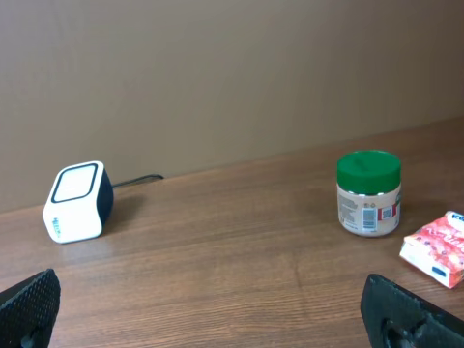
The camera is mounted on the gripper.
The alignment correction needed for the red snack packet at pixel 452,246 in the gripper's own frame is 0.225m right and 0.112m down.
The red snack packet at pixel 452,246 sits 0.290m from the camera.
